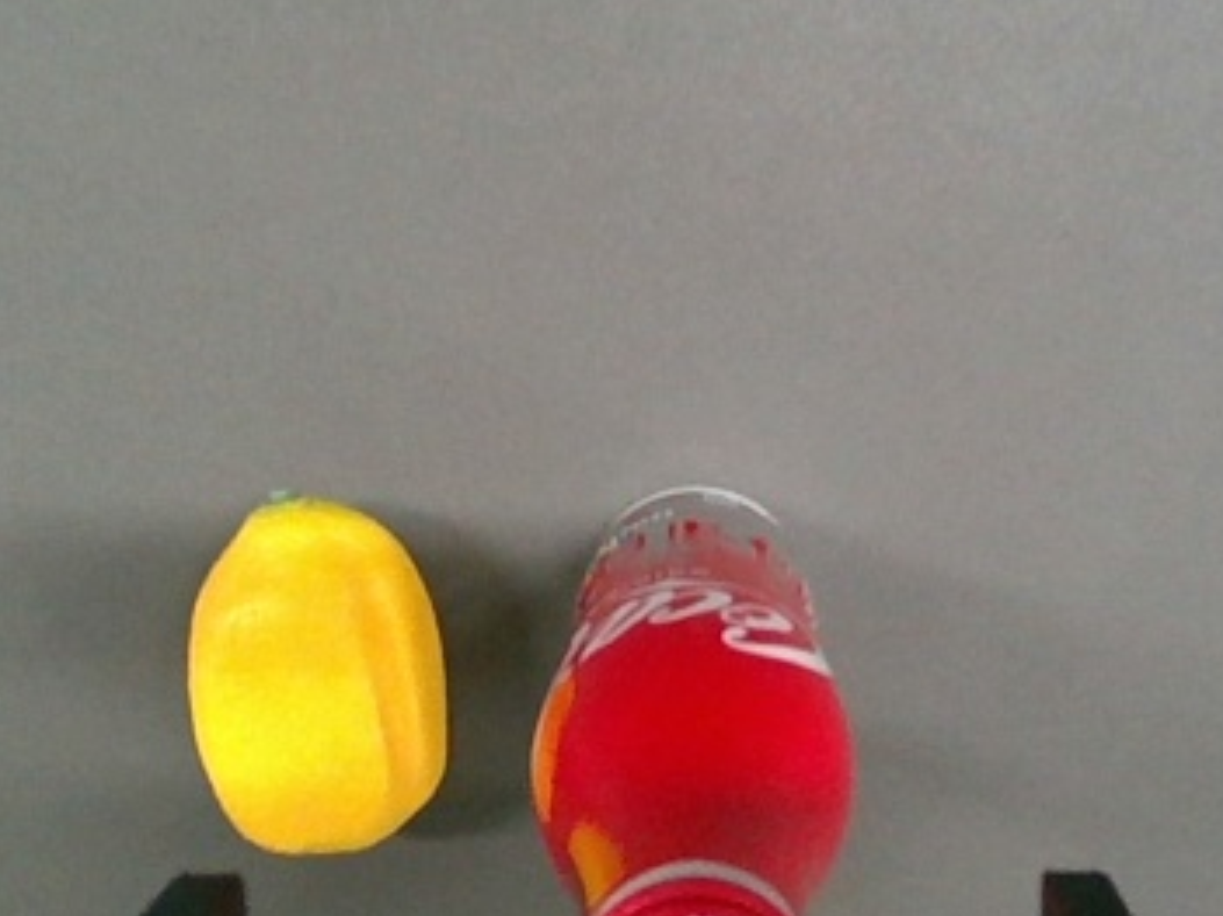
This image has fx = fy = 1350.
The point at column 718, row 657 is 5in above the tabletop.
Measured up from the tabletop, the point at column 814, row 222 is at 0in.
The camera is 12in above the tabletop.
